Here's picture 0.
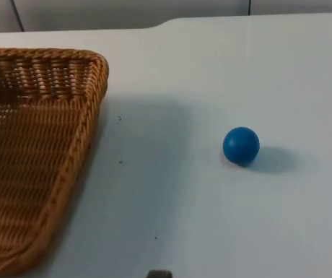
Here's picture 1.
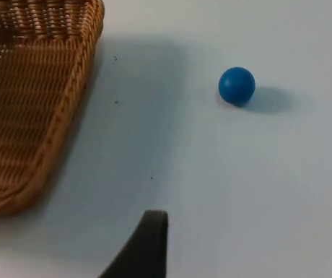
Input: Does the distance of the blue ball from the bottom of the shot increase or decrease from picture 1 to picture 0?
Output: decrease
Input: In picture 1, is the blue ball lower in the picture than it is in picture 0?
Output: no
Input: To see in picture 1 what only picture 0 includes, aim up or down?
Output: up
